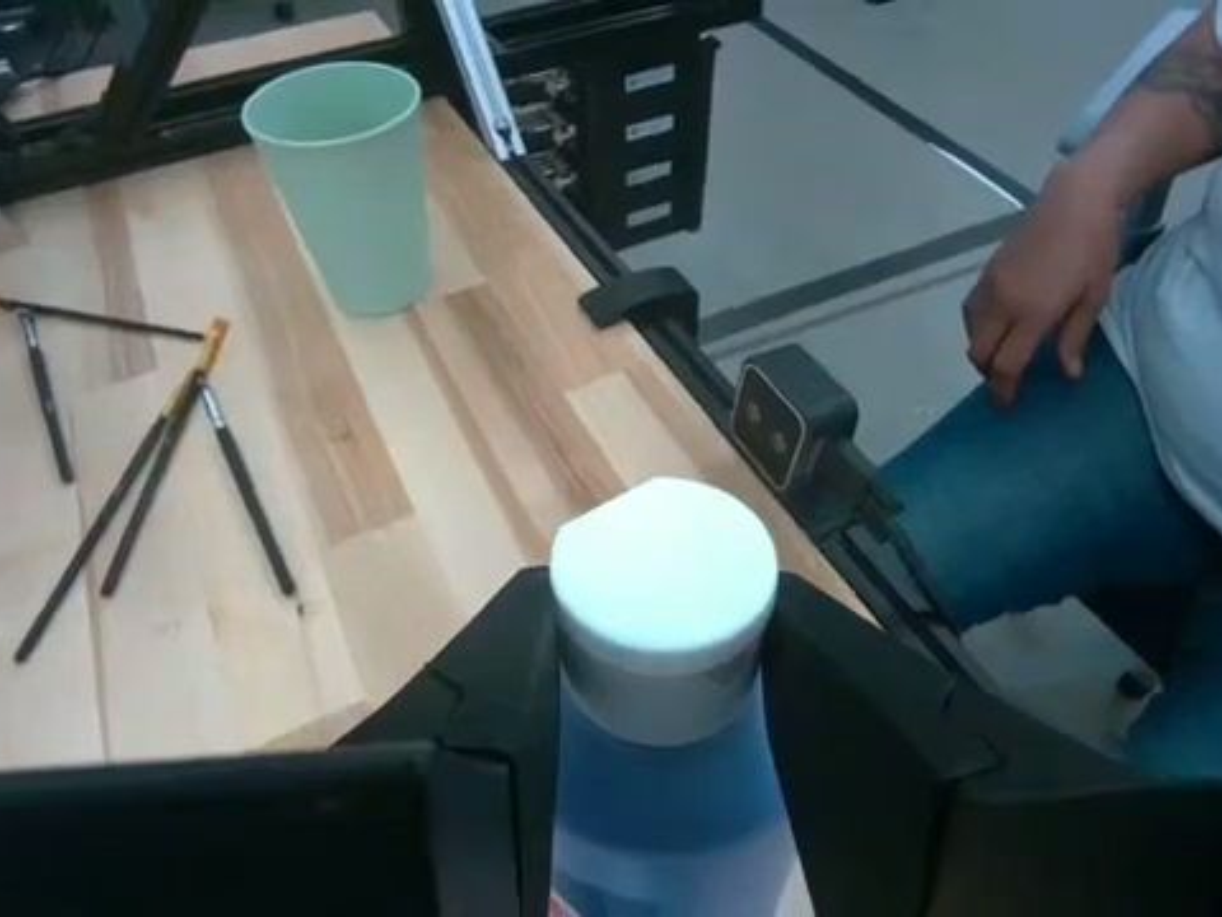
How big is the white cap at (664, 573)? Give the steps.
Physical span ≈ 3.4 cm
Opposite edges: (664, 480), (664, 745)
Span in pixels = 745 − 480 = 265 px
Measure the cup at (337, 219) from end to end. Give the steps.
Physical span ≈ 11.9 cm
Opposite edges: (330, 65), (342, 310)
Span in pixels = √((342 − 330)² + (310 − 65)²) = 245 px
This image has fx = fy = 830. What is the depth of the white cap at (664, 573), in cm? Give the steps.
Depth = focal length × physical span / span in pixels = 830 × 3.4 / 265 = 10.6 cm
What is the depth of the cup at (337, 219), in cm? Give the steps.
Depth = focal length × physical span / span in pixels = 830 × 11.9 / 245 = 40.3 cm
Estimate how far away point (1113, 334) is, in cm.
65.1
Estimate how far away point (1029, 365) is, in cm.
68.8
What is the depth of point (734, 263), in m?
1.807
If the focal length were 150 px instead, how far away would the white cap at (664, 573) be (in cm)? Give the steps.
Depth = focal length × physical span / span in pixels = 150 × 3.4 / 265 = 1.9 cm
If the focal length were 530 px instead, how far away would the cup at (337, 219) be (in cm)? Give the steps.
Depth = focal length × physical span / span in pixels = 530 × 11.9 / 245 = 25.7 cm
